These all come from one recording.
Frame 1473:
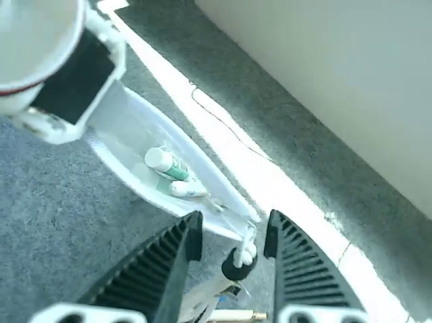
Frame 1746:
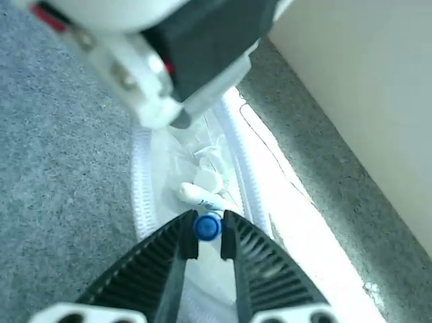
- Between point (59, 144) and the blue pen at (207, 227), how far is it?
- approx. 225 mm
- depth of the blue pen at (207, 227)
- approx. 121 mm
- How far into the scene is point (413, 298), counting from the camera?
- approx. 348 mm
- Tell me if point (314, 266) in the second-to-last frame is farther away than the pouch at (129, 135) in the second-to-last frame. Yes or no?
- no
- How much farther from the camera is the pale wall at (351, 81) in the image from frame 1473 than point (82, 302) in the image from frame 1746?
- 354 mm
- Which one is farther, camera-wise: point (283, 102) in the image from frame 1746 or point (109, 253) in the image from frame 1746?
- point (283, 102) in the image from frame 1746
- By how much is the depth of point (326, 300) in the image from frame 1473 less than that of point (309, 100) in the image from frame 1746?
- 412 mm
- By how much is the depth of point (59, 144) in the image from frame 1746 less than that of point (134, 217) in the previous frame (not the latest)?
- 44 mm
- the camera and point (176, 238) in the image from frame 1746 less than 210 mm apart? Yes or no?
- yes
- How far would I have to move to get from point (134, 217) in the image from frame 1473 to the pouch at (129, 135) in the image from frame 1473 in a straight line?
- approx. 184 mm
